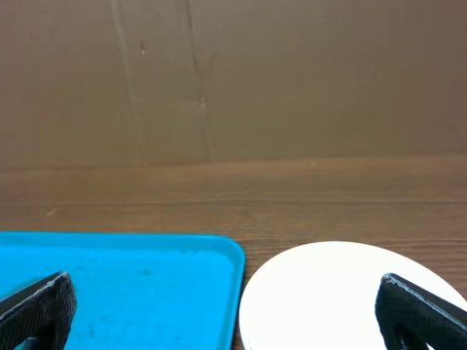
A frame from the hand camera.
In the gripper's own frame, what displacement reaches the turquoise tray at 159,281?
7.4cm left, 18.7cm down, 20.0cm forward
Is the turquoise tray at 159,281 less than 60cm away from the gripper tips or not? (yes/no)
yes
